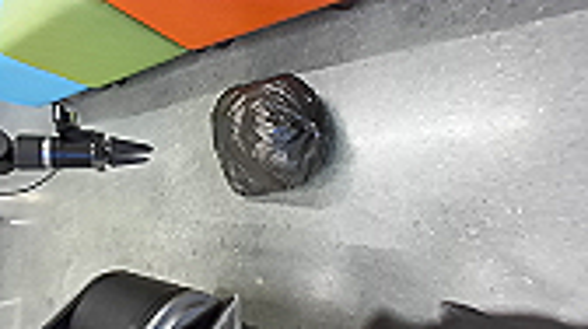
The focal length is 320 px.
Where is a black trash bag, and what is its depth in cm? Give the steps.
Location: (271, 127)
Endpoints: (258, 81), (285, 186)
Size in pixels = sqrt((285 - 258)**2 + (186 - 81)**2) = 108 px
Real size ~ 24.8 cm
Depth = focal length * real size / size in pixels = 320 * 24.8 / 108 = 73.5 cm
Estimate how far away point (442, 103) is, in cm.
70.2
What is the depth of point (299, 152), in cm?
68.9
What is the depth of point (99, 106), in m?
1.488
